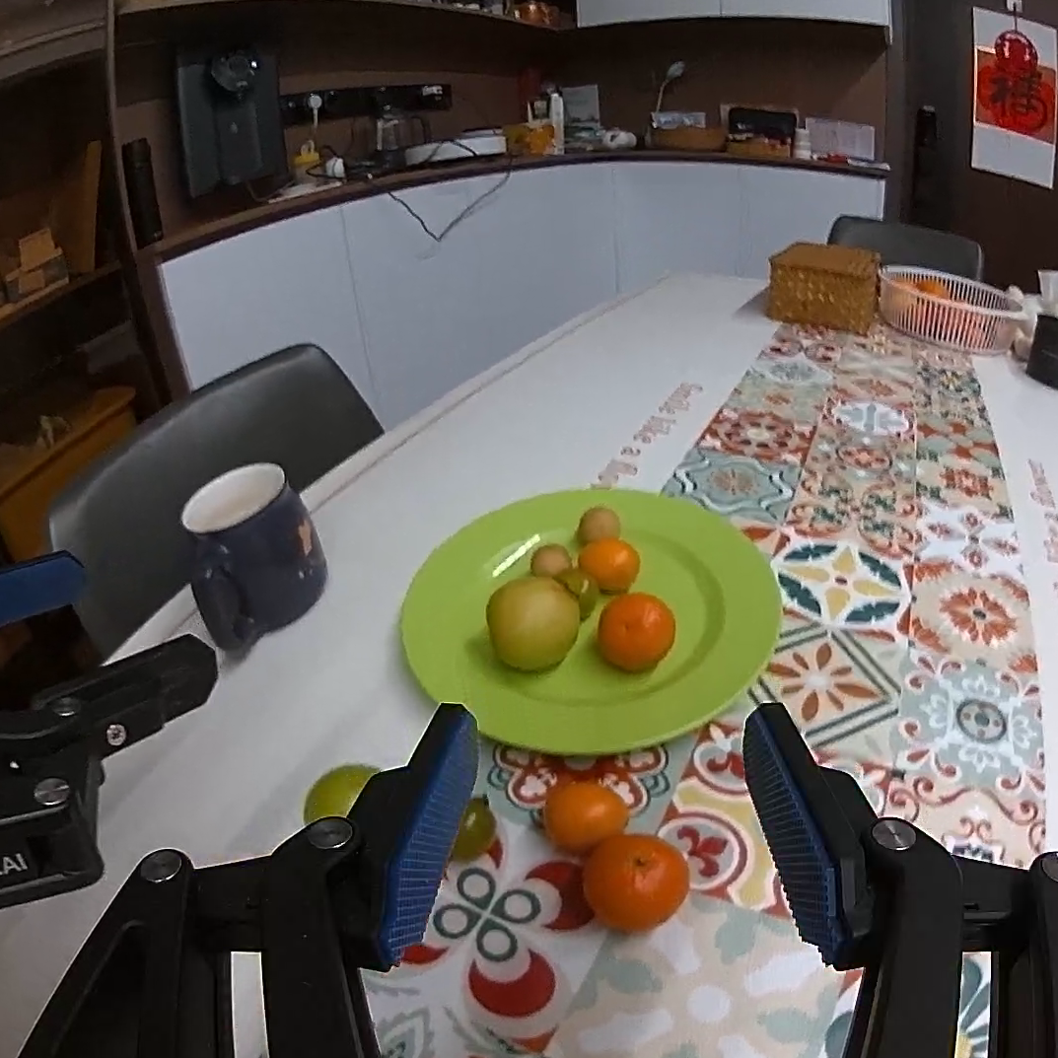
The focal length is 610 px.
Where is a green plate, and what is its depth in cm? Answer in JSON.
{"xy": [702, 565], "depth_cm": 38.0}
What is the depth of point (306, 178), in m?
1.100
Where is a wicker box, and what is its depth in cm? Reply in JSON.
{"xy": [828, 285], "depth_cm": 78.2}
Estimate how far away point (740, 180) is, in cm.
163.7
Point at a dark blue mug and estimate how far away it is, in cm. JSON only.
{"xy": [258, 574], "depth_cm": 33.2}
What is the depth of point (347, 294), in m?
1.023
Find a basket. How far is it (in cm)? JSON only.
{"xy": [976, 320], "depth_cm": 72.5}
